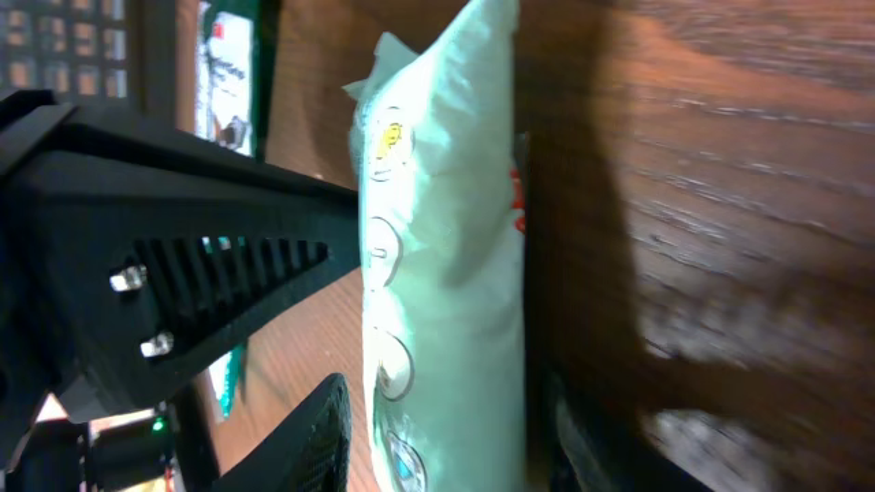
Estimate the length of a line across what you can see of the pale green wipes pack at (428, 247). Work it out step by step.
Physical size ≈ 3.1 cm
Edges: (361, 249), (522, 245)
Apparent size = √((522 - 361)² + (249 - 245)²) = 161 px
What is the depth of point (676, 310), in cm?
7.5
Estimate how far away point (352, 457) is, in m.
0.177
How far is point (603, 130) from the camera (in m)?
0.084
